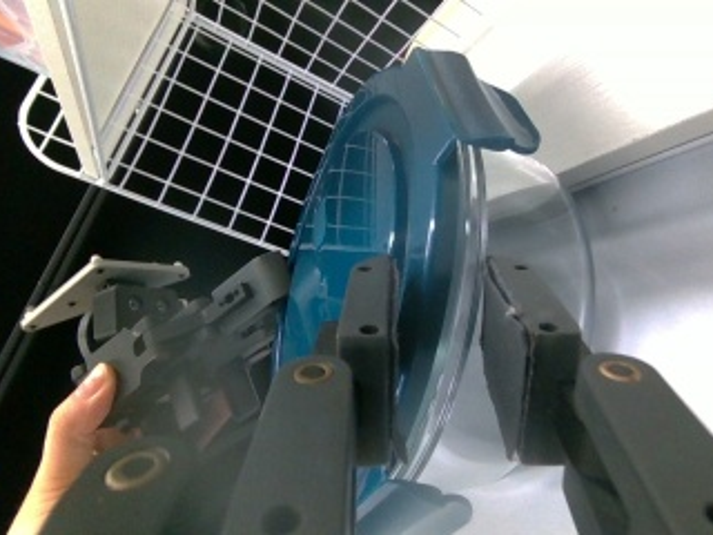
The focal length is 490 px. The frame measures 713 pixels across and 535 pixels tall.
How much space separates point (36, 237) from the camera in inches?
46.44

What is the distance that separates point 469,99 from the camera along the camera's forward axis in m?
0.116

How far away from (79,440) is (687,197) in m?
0.269

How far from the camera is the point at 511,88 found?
23.0cm

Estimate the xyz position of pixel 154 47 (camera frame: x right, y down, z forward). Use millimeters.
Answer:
(-132, -145, 330)

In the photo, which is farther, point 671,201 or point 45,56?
point 45,56

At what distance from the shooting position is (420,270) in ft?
0.339

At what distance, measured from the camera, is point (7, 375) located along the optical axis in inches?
43.54

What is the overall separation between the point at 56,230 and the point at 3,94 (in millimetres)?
332

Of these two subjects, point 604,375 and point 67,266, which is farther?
point 67,266

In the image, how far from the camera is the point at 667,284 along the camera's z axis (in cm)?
12.6

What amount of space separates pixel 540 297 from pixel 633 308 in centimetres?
6.9

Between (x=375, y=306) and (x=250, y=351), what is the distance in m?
0.186

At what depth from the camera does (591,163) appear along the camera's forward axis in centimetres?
16.0

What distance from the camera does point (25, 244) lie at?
1168mm

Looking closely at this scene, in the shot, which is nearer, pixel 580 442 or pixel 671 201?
pixel 580 442

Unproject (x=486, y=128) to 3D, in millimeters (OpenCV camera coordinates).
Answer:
(29, -30, 103)

